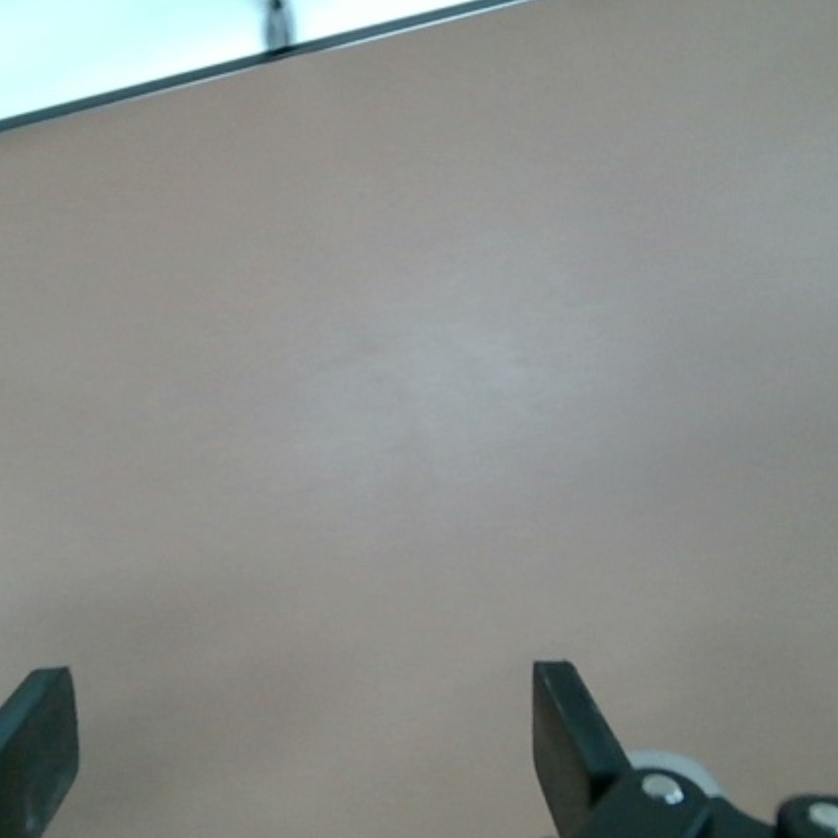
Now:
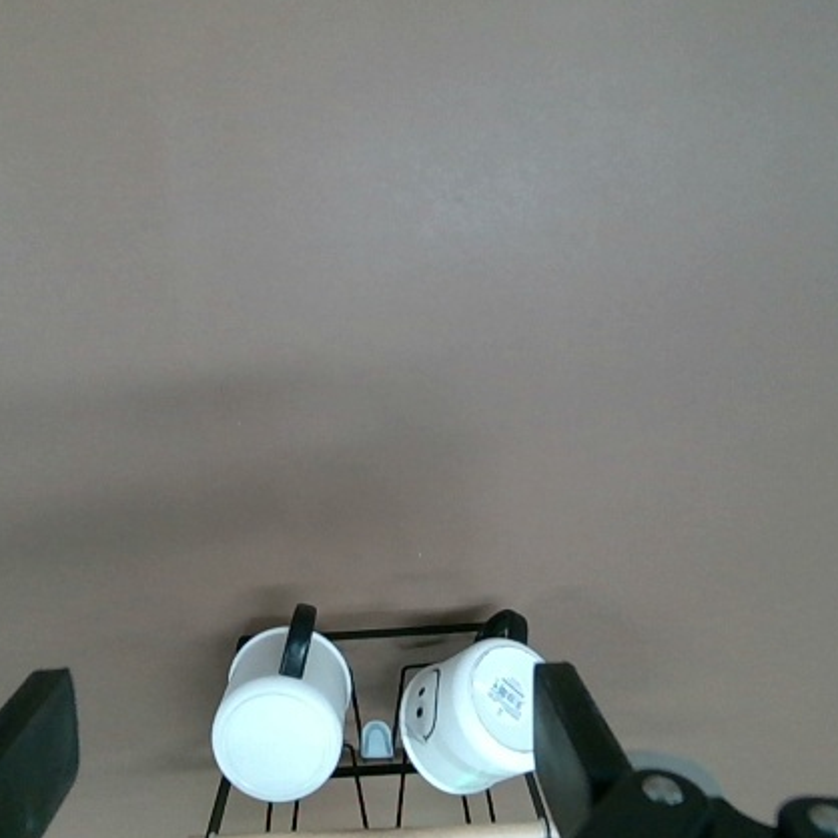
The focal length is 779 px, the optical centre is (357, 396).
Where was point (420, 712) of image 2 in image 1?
out of view
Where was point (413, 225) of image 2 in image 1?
[683, 435]
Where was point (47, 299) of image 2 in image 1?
[299, 634]
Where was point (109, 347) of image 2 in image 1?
[387, 672]
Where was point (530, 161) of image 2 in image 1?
[773, 339]
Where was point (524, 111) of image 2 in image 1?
[750, 292]
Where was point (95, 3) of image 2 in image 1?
[289, 288]
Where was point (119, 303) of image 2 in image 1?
[387, 614]
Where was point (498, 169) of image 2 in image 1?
[746, 355]
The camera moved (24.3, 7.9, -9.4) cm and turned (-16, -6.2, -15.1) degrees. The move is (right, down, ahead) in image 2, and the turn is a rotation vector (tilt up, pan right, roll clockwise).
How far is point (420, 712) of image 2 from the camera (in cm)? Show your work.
Match in image 1: out of view, so can't triangulate
Estimated depth ≈ 55.3 cm
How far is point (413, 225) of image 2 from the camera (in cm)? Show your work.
Match in image 1: (683, 435)
Lens distortion: small
With the camera's turn undone = (683, 435) rotated by (16, 6.2, 15.1) degrees = (797, 315)
Disparity in x = 797 - 413 = 384 px
Pixels from centre = 797 - 357 = 440 px
Depth = (focal length × move right - pixels from centre × move ahead) / disparity = (779 × 24.3 - 440 × (-9.4)) / 384 = (18929.7 - (-4136)) / 384 = 23065.7 / 384 = 60.1 cm
